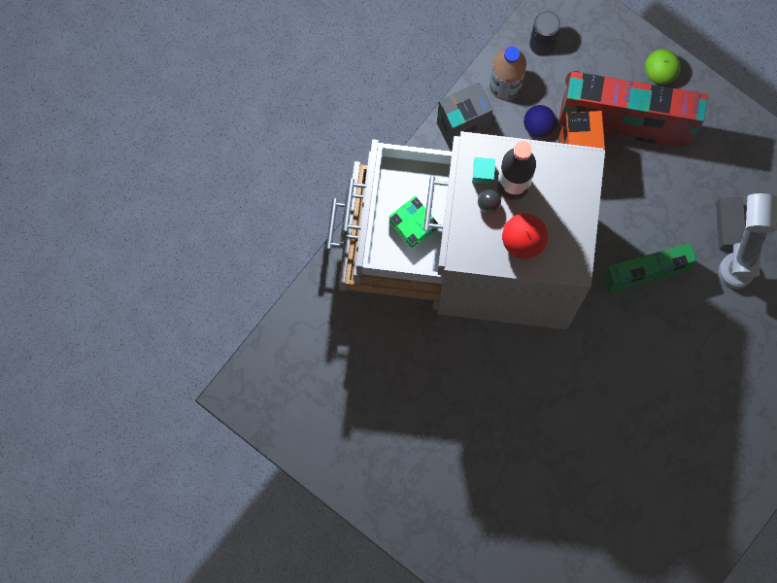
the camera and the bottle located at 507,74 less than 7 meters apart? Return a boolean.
True
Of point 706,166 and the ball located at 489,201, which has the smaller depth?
The ball located at 489,201
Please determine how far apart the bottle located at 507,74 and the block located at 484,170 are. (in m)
Approx. 0.43 meters
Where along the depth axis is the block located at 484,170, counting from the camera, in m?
Approx. 3.28 meters
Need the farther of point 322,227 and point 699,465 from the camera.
Point 322,227
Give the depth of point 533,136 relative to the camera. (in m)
Approx. 3.78 meters
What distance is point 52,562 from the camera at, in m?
Approx. 4.51 meters
